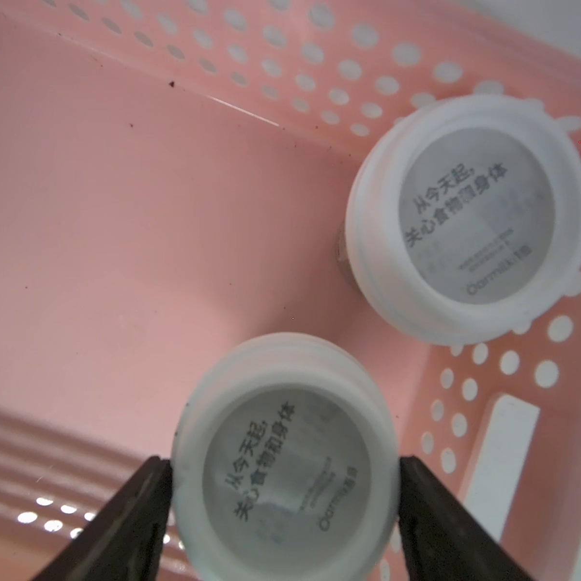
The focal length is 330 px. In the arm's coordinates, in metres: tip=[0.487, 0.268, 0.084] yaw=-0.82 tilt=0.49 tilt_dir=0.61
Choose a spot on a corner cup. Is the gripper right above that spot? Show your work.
Corner cup: pixel (463, 221)
Going straight down, the gripper lands at: (278, 474)
Gap right in the image ~ 0.056 m
Gap up in the image ~ 0.070 m
Image right, in the arm's axes = (cos(yaw), sin(yaw)) = (cos(-0.82), sin(-0.82)) = (0.682, -0.731)
Image up, in the arm's axes = (-sin(yaw), cos(yaw)) = (0.731, 0.682)
Move = gap right * image right + gap up * image up = 0.056 * (0.682, -0.731) + 0.070 * (0.731, 0.682) = (0.089, 0.007) m
New position = tip + move = (0.487, 0.268) + (0.089, 0.007) = (0.576, 0.275) m
Length of the move = sqrt(0.089**2 + 0.007**2) = 0.089 m
Lined up (within 0.02 m)? 0.089 >= 0.02, so no
